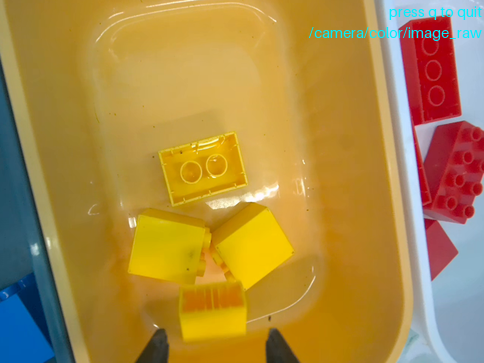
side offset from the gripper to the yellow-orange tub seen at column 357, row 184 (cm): right: 8
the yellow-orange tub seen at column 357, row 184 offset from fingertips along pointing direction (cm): 7
